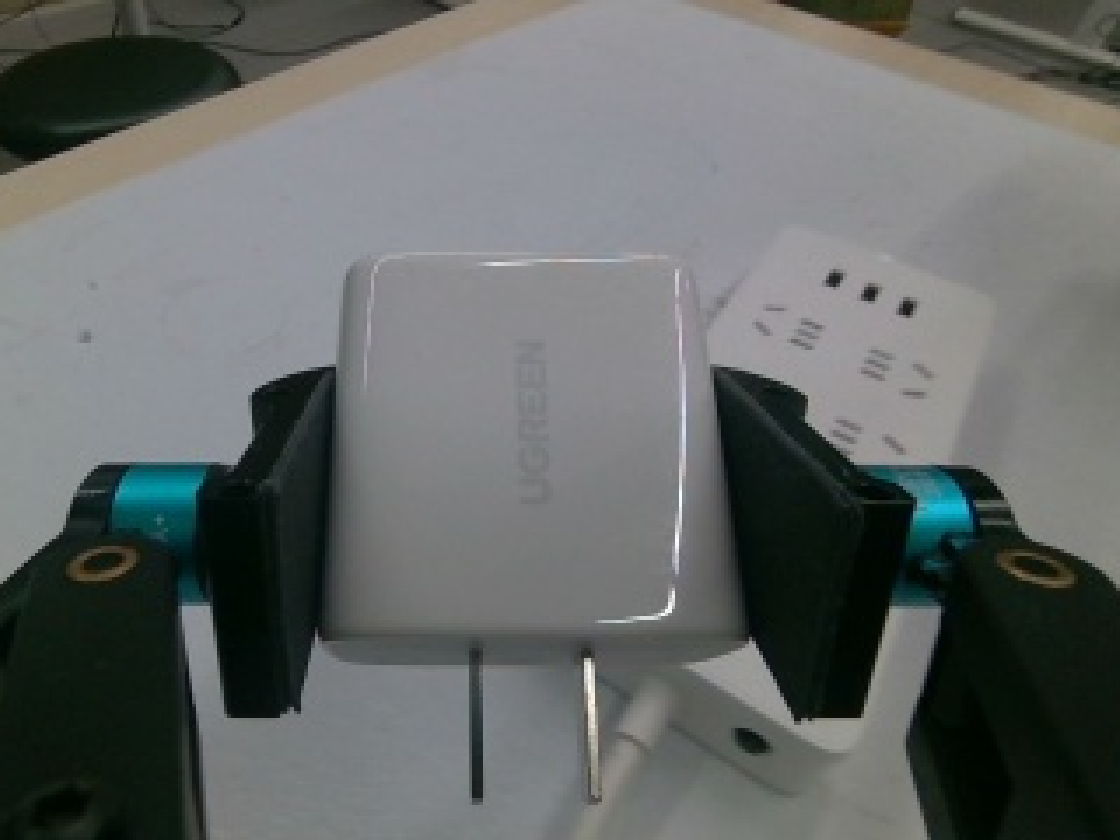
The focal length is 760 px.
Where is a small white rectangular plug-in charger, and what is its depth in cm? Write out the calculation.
Pixel: (530, 544)
Edge pixels: (330, 526), (729, 526)
Apparent size = 729 - 330 = 399 px
Actual size ≈ 4.7 cm
Distance from the camera = focal length · actual size / apparent size = 760 · 4.7 / 399 = 9.0 cm
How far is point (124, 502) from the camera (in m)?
0.082
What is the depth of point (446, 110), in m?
0.443
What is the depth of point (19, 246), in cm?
33.8
